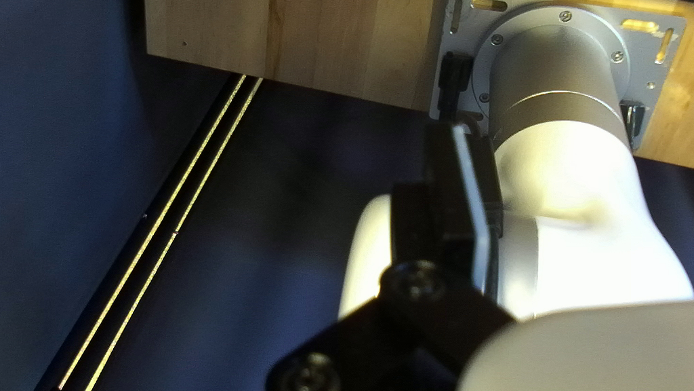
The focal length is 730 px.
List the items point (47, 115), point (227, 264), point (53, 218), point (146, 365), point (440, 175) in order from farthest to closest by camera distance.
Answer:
point (227, 264) > point (146, 365) > point (53, 218) > point (47, 115) > point (440, 175)

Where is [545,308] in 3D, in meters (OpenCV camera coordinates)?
(0.094, 0.053, 0.341)

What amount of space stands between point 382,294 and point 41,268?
0.56 meters

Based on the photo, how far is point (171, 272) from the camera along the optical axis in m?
0.79

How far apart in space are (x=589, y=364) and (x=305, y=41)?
1.828 ft

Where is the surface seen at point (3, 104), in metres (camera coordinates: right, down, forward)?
(-0.229, -0.061, 0.487)

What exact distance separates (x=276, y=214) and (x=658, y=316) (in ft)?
2.63

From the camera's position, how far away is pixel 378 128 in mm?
1009

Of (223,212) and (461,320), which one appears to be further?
(223,212)

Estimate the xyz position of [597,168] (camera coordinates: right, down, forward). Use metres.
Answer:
(0.139, -0.015, 0.395)

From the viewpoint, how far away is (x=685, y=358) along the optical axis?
72 millimetres

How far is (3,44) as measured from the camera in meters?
0.47

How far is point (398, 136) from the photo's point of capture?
1.00m

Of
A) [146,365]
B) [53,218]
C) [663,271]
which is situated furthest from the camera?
[146,365]

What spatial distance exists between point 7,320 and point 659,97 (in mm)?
544

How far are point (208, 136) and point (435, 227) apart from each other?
82.8 centimetres

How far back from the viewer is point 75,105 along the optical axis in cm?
58.4

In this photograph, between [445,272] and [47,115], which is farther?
[47,115]

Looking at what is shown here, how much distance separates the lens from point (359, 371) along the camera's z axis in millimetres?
97

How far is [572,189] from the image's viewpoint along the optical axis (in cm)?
38.9

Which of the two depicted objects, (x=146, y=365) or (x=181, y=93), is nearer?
(x=146, y=365)

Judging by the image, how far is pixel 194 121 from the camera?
90.0 cm
